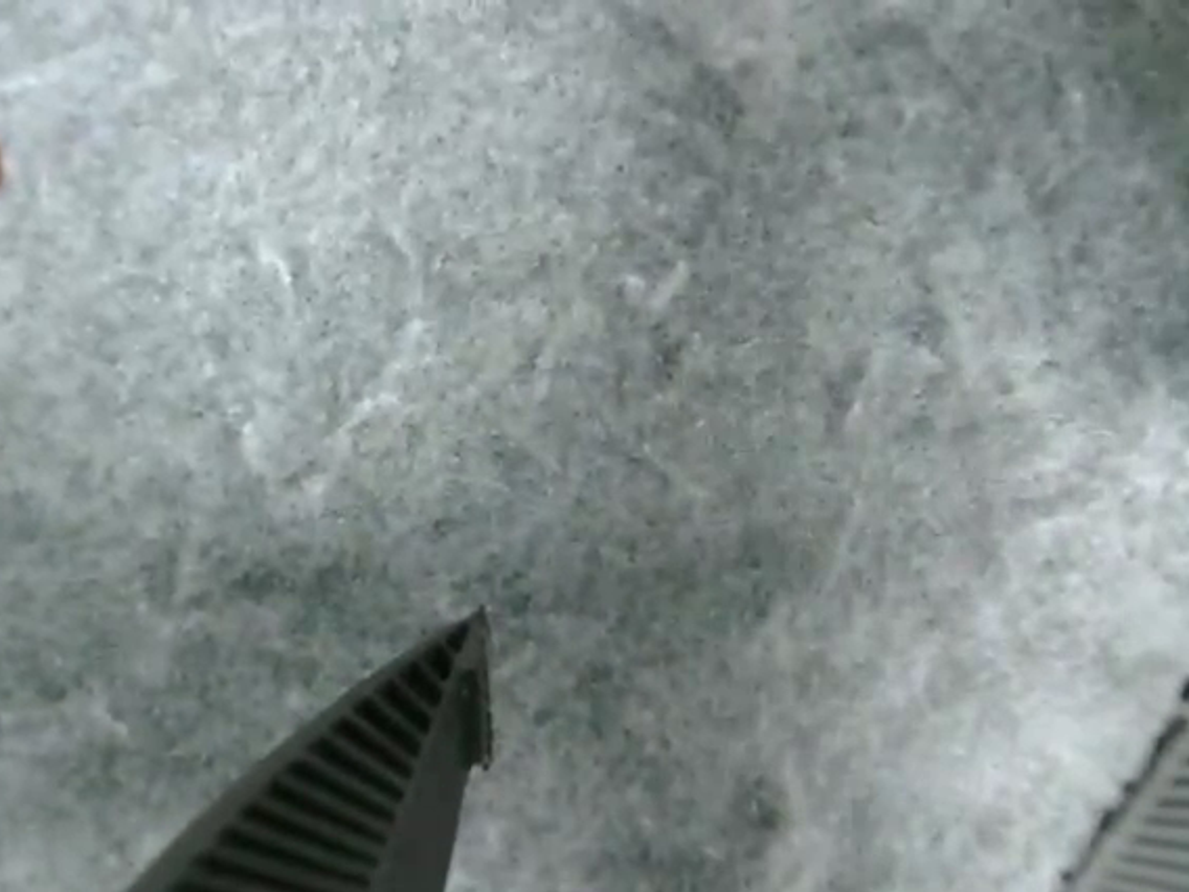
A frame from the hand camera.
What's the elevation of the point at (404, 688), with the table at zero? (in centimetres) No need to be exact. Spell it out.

three centimetres

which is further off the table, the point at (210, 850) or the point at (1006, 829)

the point at (210, 850)

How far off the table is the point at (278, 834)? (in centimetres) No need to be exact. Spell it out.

five centimetres

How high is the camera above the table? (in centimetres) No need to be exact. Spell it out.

fourteen centimetres

